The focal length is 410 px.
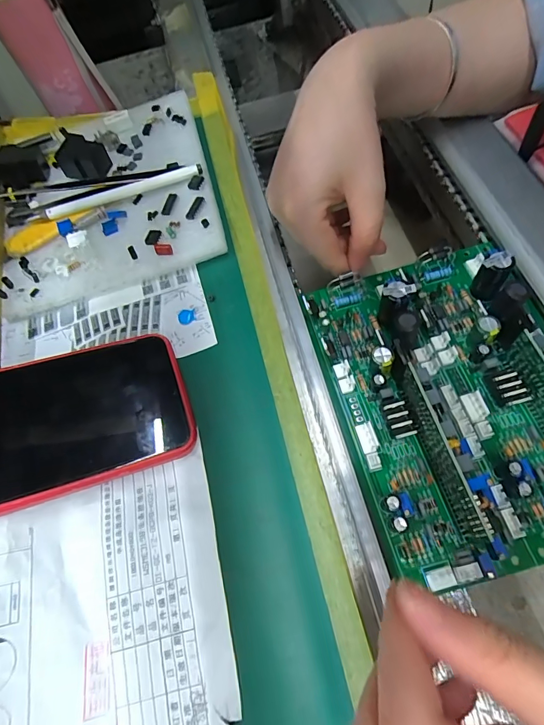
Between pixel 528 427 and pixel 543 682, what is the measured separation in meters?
0.13

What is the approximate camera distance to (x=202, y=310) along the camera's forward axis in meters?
0.26

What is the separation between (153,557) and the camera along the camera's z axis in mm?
202

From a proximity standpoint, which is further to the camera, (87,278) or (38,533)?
(87,278)

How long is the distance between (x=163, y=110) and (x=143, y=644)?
1.211ft

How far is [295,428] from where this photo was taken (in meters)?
0.21

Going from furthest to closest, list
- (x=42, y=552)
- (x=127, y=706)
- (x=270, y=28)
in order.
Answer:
(x=270, y=28), (x=42, y=552), (x=127, y=706)

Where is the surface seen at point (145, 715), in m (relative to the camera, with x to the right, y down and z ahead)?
(-0.053, 0.149, 0.177)

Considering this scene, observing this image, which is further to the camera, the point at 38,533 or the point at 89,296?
the point at 89,296

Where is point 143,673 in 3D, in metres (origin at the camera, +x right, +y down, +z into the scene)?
(-0.056, 0.136, 0.183)

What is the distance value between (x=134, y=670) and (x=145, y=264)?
0.22 m

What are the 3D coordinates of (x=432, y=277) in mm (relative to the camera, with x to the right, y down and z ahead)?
(103, -55, 259)

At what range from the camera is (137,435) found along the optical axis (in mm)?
213

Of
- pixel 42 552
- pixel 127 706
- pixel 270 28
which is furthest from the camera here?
pixel 270 28

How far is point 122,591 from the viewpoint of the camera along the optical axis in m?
0.20

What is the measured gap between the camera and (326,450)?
0.21m

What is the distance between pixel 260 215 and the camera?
0.950ft

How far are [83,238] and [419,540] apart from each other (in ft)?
0.92

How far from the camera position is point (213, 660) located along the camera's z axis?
0.18 meters

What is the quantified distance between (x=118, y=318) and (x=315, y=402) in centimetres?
13.9

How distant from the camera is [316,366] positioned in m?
0.24

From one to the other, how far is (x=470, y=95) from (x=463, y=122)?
0.088ft

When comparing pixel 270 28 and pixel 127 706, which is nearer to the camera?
pixel 127 706
